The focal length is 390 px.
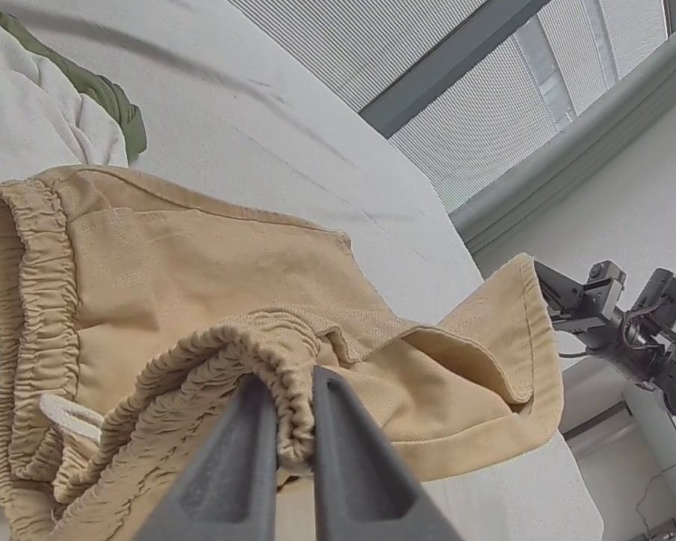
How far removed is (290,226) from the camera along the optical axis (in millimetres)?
430

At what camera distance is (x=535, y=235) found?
2.000 metres

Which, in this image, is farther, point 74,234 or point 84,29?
point 84,29

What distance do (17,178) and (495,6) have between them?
158.2 cm

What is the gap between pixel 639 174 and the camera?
1.719 meters

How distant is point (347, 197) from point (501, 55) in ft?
3.633

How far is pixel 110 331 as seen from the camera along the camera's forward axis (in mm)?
169

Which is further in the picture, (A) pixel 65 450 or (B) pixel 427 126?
(B) pixel 427 126

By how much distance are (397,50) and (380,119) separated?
0.275 meters

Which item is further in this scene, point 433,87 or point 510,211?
point 510,211

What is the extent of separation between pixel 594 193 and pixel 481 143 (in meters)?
0.773

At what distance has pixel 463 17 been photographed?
122.9cm

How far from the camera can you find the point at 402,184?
1137 millimetres

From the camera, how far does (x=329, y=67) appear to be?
1246mm

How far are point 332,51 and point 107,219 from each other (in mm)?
1260

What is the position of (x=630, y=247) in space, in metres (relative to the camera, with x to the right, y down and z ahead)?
(1.447, -0.037, 1.713)

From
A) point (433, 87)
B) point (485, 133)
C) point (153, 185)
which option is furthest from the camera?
point (485, 133)

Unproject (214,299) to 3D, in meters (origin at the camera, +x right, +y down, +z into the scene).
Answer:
(-0.091, 0.024, 0.285)

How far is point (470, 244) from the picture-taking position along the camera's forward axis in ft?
6.679

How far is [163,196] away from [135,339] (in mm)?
126

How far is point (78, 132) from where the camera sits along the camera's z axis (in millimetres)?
206

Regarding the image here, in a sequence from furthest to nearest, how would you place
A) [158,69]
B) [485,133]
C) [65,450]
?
[485,133] → [158,69] → [65,450]

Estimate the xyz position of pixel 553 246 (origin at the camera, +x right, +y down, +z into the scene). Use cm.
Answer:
(113.3, -8.3, 194.4)
